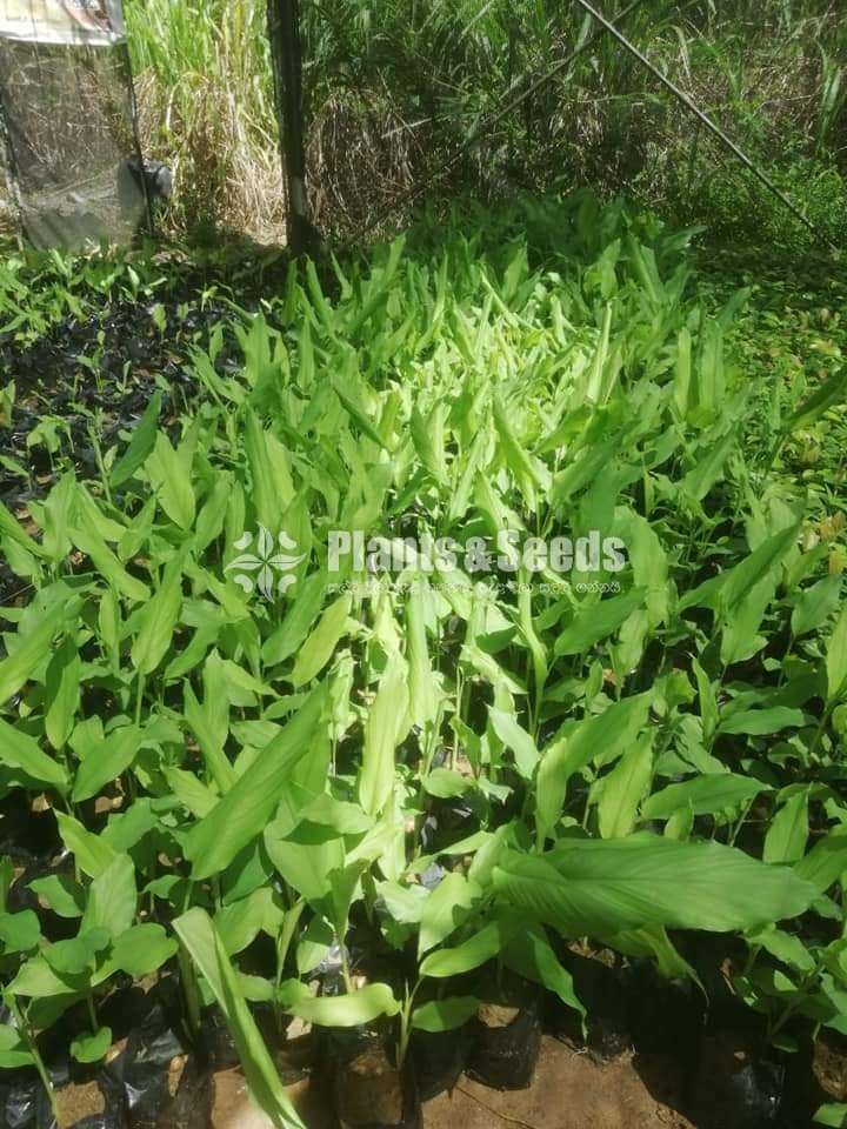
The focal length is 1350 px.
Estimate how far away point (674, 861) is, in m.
1.251
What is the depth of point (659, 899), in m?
1.228
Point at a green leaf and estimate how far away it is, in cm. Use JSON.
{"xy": [647, 887], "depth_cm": 123.9}
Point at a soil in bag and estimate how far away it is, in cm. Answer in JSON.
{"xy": [506, 1041], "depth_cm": 149.9}
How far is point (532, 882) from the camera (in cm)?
131.3
